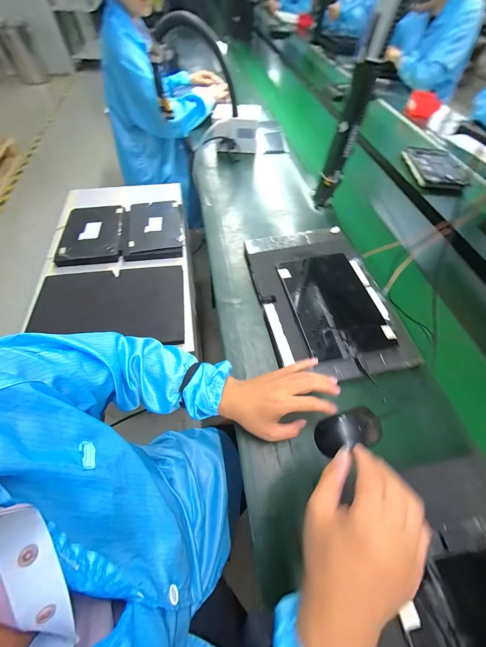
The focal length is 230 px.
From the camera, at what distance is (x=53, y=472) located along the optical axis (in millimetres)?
208

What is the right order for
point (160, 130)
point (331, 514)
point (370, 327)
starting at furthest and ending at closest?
point (160, 130) → point (370, 327) → point (331, 514)

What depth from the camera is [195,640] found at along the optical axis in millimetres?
383

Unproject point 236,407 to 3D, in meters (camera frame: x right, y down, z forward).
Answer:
(-0.009, 0.122, 0.339)

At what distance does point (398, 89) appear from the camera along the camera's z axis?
134.1cm

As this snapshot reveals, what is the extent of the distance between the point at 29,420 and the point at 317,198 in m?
0.794

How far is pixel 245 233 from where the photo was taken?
643mm

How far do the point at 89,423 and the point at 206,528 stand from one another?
1.162 feet

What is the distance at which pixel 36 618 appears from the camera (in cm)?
16.4

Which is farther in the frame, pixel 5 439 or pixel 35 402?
pixel 35 402

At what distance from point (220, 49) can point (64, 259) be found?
141.9 centimetres

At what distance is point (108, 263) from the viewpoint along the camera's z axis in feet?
2.338

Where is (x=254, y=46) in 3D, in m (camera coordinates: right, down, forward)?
(0.087, -2.182, 1.824)

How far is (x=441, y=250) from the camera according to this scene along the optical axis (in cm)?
72.6

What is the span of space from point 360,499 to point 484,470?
0.295 meters

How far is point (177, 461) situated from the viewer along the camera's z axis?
479 millimetres

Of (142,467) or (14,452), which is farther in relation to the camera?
(142,467)

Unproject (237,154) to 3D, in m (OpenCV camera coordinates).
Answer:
(-0.021, -0.629, 0.860)

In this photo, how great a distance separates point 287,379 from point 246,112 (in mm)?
974

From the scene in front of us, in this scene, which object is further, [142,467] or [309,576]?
[142,467]

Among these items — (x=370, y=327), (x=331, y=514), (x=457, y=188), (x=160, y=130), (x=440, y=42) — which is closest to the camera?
(x=331, y=514)

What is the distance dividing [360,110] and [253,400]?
661mm

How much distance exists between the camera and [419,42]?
52.18 inches
